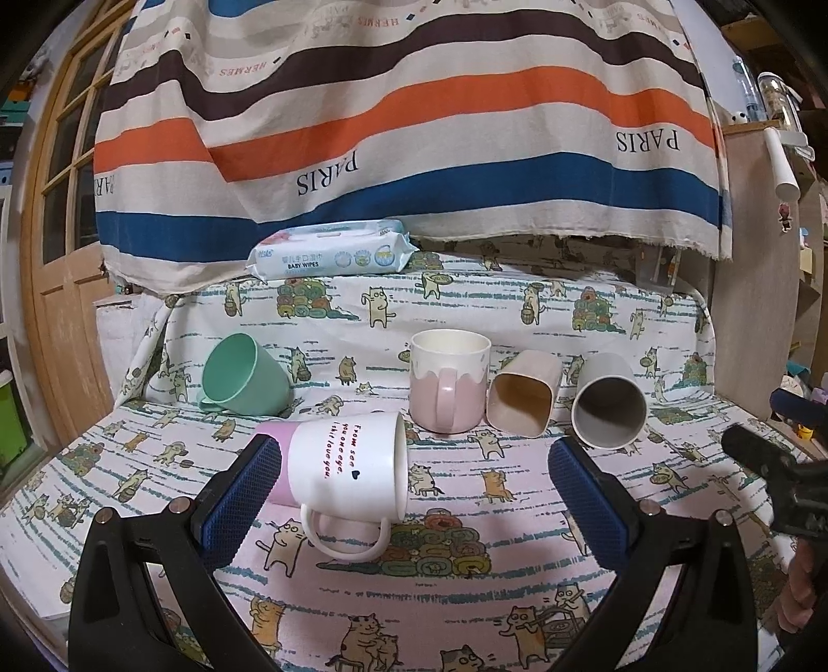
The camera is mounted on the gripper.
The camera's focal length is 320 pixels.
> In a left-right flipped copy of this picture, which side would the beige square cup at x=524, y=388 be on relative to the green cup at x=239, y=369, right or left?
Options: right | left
left
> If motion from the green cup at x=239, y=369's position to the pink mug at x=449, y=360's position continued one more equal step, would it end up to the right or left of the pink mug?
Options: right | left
right
